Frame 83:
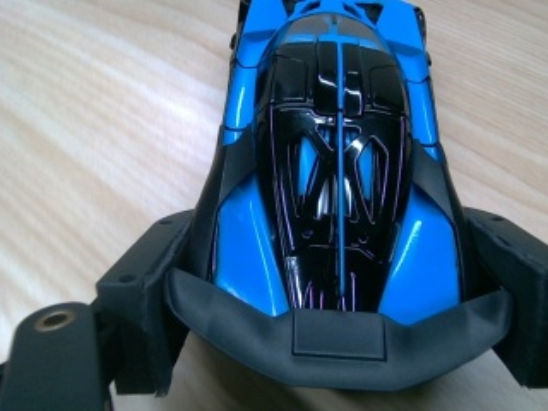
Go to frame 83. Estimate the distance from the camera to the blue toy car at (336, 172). Roughly 76 mm.
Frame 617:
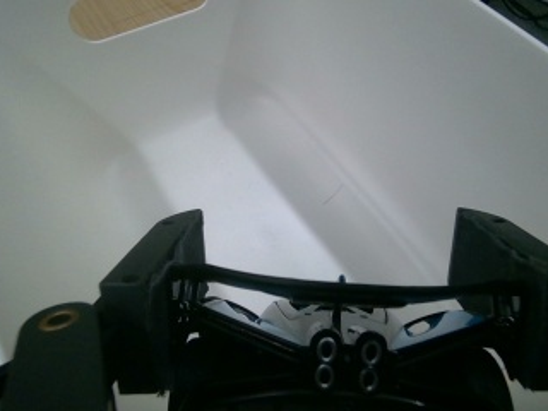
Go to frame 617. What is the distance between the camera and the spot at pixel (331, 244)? It's about 249 mm away.
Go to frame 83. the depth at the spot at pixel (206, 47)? That's 158 mm.
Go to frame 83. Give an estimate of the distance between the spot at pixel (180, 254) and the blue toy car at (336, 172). My estimate is 36 mm.
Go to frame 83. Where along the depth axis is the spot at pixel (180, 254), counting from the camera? Close to 77 mm.
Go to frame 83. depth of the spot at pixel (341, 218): 73 mm from the camera.
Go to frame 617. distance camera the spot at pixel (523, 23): That's 1417 mm.
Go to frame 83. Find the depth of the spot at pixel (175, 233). That's 81 mm.
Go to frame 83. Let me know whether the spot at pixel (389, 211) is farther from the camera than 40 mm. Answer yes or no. yes
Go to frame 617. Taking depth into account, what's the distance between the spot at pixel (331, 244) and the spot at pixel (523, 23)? Around 1688 mm.
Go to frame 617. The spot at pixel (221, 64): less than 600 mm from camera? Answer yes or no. yes
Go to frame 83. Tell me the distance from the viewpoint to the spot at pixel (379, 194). Roughly 75 mm.
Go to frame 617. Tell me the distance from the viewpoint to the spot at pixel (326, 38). About 226 mm from the camera.
